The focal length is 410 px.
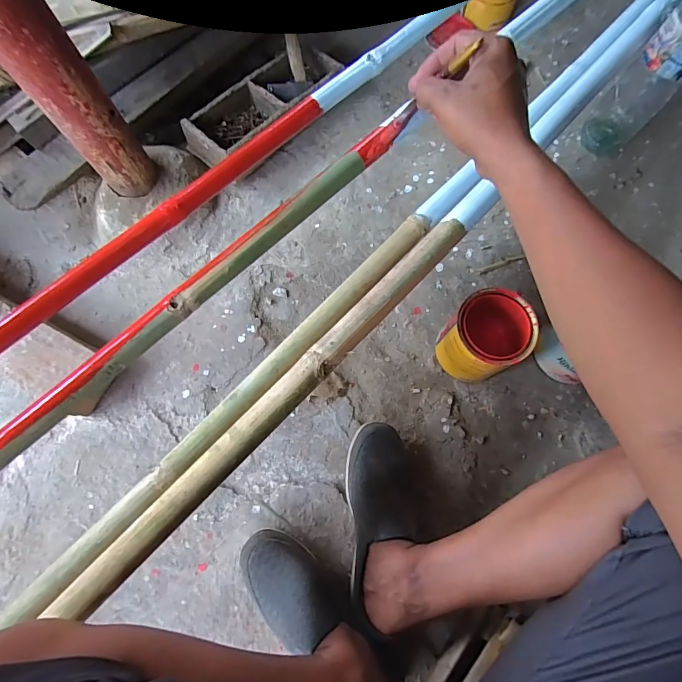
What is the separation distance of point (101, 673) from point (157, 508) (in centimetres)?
13.7

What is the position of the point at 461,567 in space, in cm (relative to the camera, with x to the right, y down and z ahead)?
(13.4, 25.2, 45.0)

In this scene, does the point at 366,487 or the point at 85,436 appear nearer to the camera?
the point at 366,487

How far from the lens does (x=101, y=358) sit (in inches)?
16.83

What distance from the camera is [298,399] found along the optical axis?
0.446 metres

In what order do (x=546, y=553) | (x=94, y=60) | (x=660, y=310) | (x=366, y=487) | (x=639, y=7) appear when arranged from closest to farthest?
(x=660, y=310), (x=546, y=553), (x=366, y=487), (x=94, y=60), (x=639, y=7)

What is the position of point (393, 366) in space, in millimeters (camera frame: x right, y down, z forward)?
(87, 42, 668)

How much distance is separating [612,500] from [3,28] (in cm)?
72.7

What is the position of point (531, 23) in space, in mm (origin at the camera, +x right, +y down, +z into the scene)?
(286, -478, 610)

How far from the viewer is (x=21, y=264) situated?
69.2 cm

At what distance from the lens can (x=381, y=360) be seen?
2.196 ft

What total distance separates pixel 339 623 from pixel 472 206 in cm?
55.0

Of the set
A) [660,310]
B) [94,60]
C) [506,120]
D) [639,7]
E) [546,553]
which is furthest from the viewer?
[639,7]

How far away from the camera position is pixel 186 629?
1.861ft

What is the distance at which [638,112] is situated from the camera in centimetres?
71.0

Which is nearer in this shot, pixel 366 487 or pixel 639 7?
pixel 366 487

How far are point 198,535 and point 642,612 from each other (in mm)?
530

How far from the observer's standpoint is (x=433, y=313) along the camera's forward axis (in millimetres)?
682

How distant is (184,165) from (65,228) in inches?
9.27

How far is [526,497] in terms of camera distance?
0.440 m

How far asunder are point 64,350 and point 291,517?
1.372 ft

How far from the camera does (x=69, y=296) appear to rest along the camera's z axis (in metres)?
0.480

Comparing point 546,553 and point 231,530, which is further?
point 231,530
